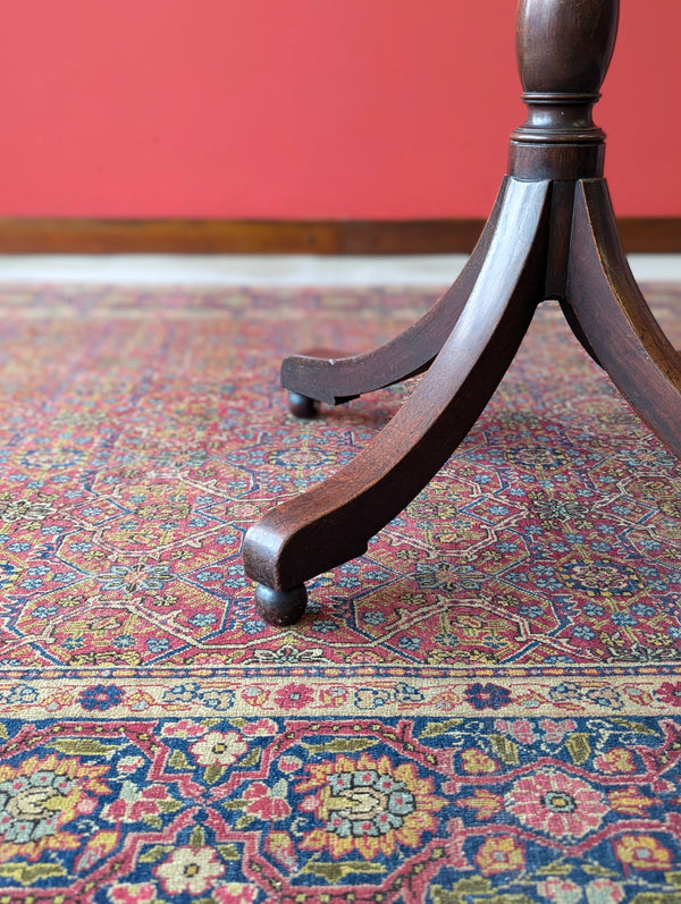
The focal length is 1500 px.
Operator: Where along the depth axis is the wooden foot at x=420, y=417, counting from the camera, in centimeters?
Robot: Close to 115.4 cm.
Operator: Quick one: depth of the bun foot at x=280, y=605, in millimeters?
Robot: Its depth is about 1099 mm.
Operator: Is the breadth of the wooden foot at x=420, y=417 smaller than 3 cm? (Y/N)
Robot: N
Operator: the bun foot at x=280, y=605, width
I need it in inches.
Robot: Approximately 1.4 in.
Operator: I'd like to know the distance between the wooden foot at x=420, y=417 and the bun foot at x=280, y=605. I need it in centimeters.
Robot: Just about 18.3 cm.
